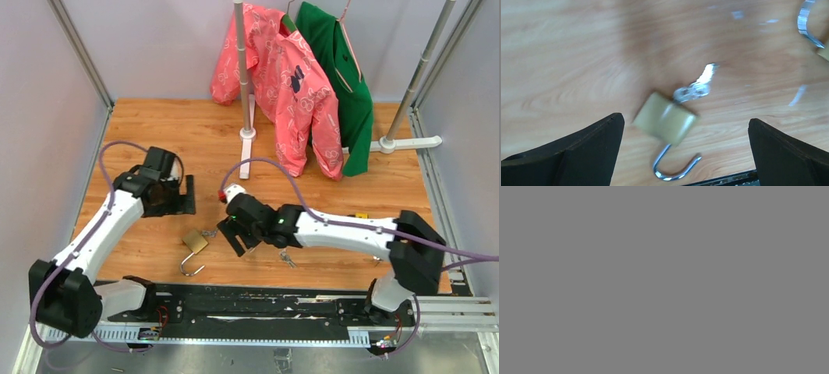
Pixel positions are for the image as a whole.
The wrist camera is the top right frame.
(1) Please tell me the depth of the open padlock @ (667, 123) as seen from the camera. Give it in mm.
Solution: 257mm
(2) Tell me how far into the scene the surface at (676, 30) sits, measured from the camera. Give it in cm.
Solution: 23.4cm
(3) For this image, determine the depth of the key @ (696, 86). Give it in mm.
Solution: 256mm
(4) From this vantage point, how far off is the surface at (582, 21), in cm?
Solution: 22.9cm
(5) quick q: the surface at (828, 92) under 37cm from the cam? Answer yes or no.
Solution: Yes
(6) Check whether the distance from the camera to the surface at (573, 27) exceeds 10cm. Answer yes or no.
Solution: Yes
